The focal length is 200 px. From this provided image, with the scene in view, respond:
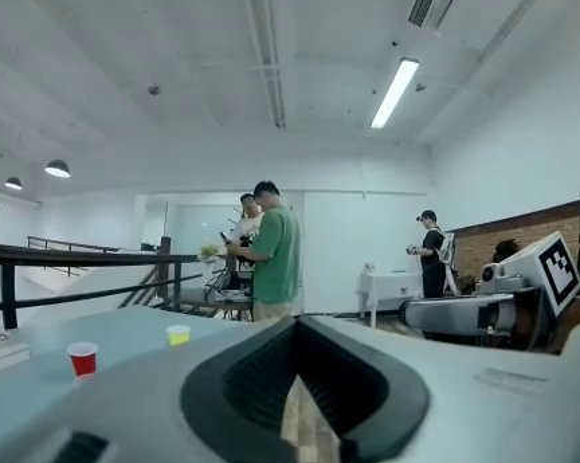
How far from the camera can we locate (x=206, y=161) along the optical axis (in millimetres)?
3604

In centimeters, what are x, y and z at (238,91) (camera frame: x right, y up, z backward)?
(-86.9, 230.4, -286.4)

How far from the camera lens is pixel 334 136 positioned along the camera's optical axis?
3.519m

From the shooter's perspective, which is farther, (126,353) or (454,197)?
(454,197)

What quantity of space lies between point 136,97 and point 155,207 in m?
3.068

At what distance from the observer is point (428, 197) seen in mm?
3363

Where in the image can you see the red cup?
[83,357]

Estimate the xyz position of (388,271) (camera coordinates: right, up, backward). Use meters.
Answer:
(1.689, -0.709, -3.252)

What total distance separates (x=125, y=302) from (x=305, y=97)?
14.060 feet

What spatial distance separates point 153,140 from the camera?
366.8cm

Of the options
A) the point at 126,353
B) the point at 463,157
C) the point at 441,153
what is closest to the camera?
the point at 126,353

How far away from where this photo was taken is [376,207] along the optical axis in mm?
3419

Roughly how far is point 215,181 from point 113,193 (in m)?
2.684

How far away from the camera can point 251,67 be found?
82.05 inches

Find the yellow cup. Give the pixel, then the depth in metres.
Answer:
[176,334], 0.545 metres

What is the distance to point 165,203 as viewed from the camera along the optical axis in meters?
5.059

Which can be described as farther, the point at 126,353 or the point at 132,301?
the point at 132,301

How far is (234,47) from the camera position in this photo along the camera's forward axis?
2.014 metres

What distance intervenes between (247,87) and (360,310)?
4156mm
